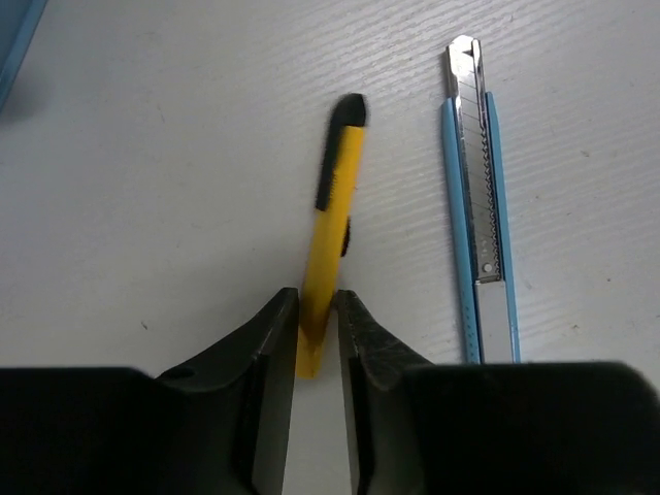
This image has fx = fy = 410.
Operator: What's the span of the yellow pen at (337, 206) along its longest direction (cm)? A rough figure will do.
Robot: Approx. 10 cm.
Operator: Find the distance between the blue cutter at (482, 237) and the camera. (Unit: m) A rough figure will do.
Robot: Approx. 0.14 m.
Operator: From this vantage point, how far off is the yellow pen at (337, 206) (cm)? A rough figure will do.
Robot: Approx. 14 cm.
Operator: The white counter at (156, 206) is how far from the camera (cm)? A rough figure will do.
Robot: Approx. 15 cm.
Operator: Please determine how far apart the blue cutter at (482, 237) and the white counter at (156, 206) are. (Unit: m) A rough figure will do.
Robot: Approx. 0.12 m.
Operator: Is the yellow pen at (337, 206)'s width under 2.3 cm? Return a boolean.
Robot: True
